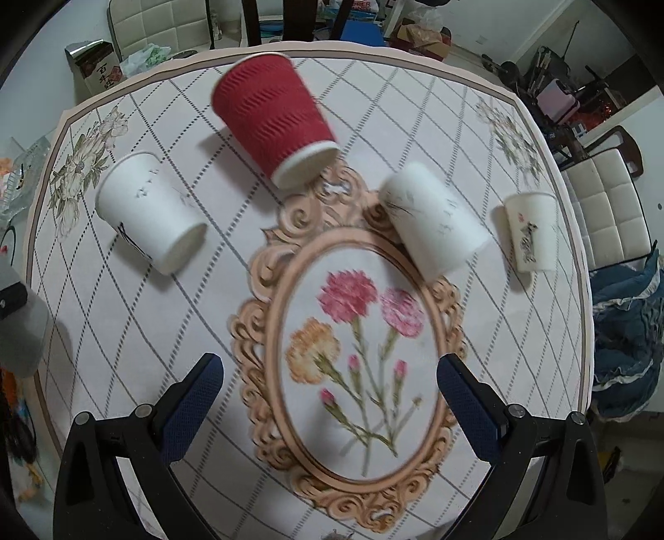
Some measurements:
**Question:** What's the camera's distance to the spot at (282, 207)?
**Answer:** 21.8 cm

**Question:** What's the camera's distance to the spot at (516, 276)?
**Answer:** 25.5 cm

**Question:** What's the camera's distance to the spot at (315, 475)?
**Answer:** 18.9 cm

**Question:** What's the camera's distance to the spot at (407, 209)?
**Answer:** 18.7 cm

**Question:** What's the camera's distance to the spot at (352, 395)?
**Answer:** 20.6 cm

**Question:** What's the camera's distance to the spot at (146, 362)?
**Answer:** 18.0 cm

